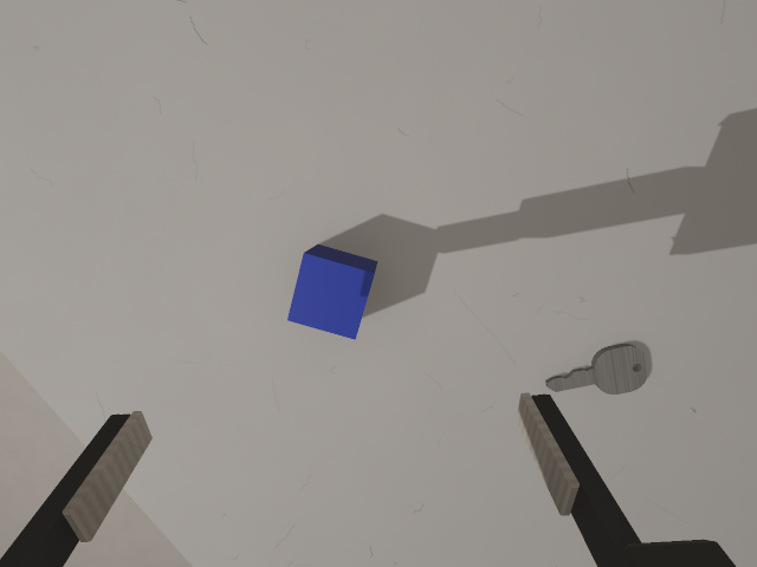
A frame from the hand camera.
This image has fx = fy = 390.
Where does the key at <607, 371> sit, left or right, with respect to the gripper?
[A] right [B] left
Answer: A
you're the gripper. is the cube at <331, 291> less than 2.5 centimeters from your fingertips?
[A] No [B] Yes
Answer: A
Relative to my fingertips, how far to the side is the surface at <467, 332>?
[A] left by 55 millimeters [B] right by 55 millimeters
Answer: B
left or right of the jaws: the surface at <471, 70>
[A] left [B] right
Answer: B
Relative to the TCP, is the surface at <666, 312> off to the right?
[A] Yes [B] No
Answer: A
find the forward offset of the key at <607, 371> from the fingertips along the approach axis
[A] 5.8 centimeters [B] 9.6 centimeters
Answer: A
